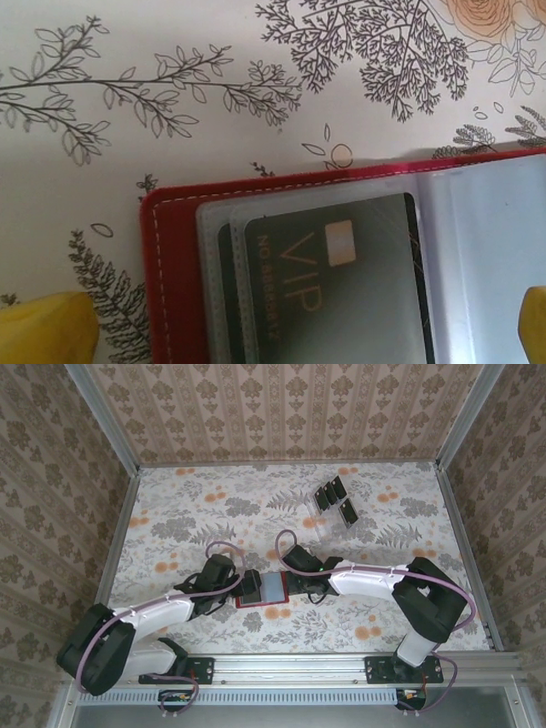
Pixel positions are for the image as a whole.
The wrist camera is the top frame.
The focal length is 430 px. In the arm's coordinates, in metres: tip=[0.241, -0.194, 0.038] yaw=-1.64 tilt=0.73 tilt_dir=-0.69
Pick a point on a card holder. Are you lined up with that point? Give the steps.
Card holder: at (170, 318)
Going straight down, the gripper lands at: (288, 299)
Gap right in the image ~ -0.026 m
Gap up in the image ~ -0.004 m
Image right, in the arm's axes = (cos(yaw), sin(yaw)) = (cos(-1.64), sin(-1.64)) = (-0.069, -0.998)
Image up, in the arm's axes = (-sin(yaw), cos(yaw)) = (0.998, -0.069)
Move = gap right * image right + gap up * image up = -0.026 * (-0.069, -0.998) + (-0.004) * (0.998, -0.069) = (-0.002, 0.026) m
Goal = tip + move = (0.241, -0.194) + (-0.002, 0.026) = (0.239, -0.168) m
Distance to move = sqrt((-0.002)**2 + 0.026**2) = 0.026 m
Lined up (within 0.02 m)? 0.026 >= 0.02, so no
